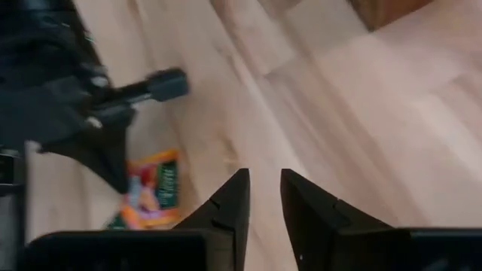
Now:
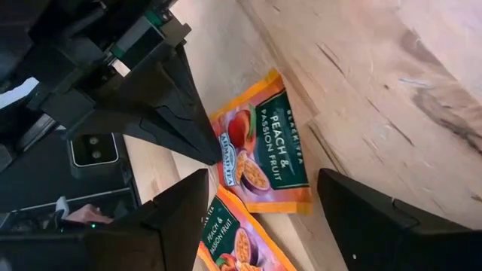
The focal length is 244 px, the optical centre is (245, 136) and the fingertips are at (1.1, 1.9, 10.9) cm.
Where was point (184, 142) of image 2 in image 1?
[109, 173]
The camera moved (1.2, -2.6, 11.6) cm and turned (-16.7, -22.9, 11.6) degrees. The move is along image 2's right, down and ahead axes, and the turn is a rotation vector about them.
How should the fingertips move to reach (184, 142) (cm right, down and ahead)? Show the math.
Match in image 1: (109, 173)
Lens distortion: small
Without the rotation = (109, 173) rotated by (16.7, 22.9, -11.6) degrees = (221, 115)
Shift in x = 221 - 184 = 37 px
Pixels from centre = 221 - 245 = -24 px
Depth = (focal length * move right - pixels from centre * move ahead) / shift = (244 * 1.2 - (-24) * 11.6) / 37 = (292.8 - (-278.4)) / 37 = 571.2 / 37 = 15.4 cm
Right of the camera = (x - centre x) * depth / focal length = (184 - 245) * 15.4 / 244 = -3.9 cm
Down from the camera = (y - centre y) * depth / focal length = (142 - 136) * 15.4 / 244 = 0.4 cm
Offset = (right, down, depth) - fingertips = (-3.9, 0.4, 15.4) - (1.1, 1.9, 10.9) = (-5.0, -1.5, 4.5) cm
If I closed now, would that point be between the fingertips? no
